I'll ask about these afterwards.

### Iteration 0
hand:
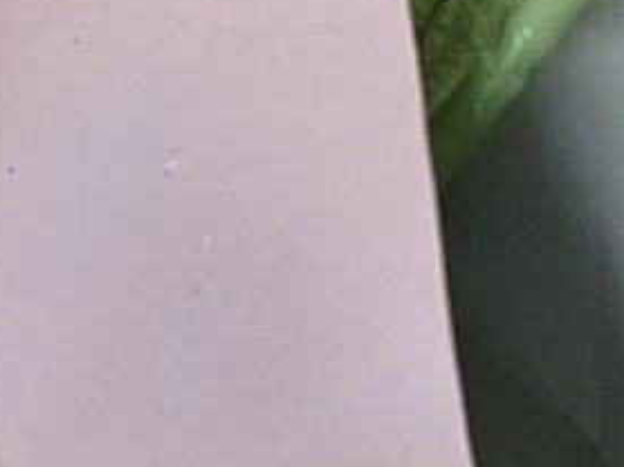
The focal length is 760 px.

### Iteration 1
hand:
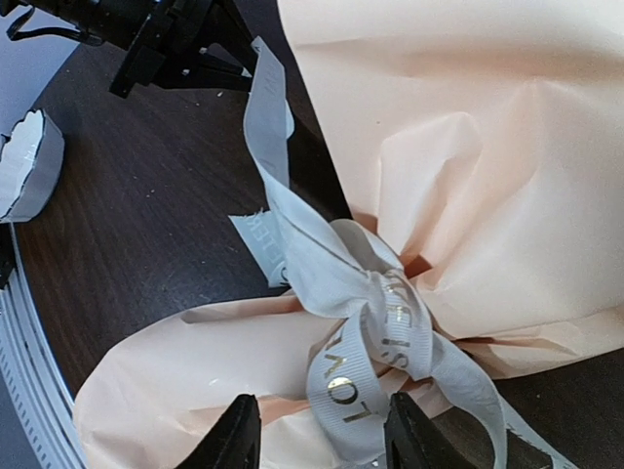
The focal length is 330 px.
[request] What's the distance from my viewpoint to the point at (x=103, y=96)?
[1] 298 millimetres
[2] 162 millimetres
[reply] [1] 298 millimetres
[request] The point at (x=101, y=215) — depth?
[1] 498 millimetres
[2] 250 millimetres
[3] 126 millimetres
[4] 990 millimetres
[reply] [2] 250 millimetres
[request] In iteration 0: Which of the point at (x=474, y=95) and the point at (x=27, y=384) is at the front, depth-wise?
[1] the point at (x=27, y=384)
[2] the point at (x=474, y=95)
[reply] [2] the point at (x=474, y=95)
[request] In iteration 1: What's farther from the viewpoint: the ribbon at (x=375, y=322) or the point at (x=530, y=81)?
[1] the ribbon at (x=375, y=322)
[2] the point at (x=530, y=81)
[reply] [1] the ribbon at (x=375, y=322)
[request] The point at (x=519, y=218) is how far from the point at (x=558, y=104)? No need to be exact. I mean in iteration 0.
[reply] 12 millimetres
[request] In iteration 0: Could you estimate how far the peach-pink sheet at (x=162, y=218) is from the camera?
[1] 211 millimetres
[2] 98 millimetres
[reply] [2] 98 millimetres
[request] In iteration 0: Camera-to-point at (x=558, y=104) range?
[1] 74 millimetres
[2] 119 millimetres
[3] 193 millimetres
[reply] [1] 74 millimetres
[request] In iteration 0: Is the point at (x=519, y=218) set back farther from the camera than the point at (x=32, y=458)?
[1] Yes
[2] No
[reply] [2] No
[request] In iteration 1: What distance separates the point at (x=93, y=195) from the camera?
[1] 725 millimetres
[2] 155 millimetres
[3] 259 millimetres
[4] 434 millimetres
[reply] [3] 259 millimetres
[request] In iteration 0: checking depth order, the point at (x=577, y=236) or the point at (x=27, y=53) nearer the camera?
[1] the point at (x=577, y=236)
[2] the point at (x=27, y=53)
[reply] [1] the point at (x=577, y=236)
